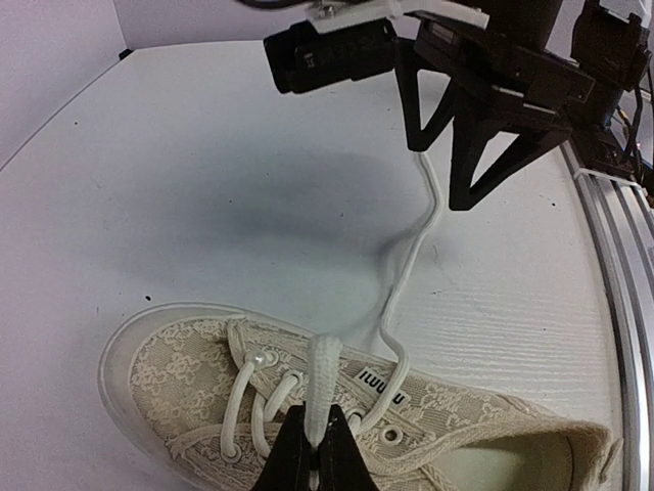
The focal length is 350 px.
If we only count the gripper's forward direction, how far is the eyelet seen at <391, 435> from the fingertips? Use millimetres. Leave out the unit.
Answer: 11
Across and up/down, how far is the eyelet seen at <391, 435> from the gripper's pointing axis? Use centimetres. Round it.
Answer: 3 right, 3 down
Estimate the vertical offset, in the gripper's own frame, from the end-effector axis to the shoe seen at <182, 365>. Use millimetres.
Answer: 33 down
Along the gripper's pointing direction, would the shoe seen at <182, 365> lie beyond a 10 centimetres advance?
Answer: No.
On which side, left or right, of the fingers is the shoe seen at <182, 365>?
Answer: left
